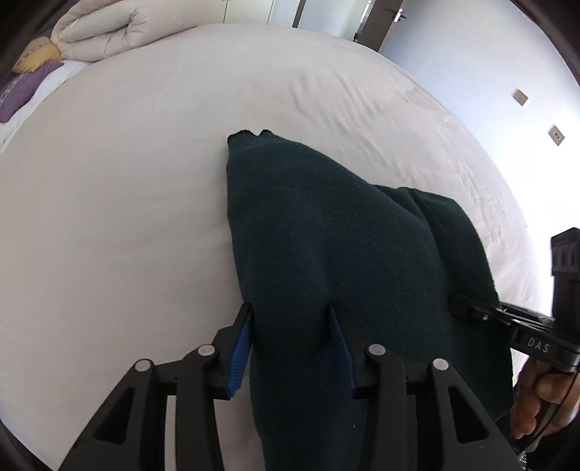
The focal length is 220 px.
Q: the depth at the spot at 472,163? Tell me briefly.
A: 0.361 meters or so.
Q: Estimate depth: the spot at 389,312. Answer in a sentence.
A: It's roughly 0.143 meters from the lens.
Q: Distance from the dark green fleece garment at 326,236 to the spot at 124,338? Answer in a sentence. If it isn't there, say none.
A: The distance is about 0.168 meters.
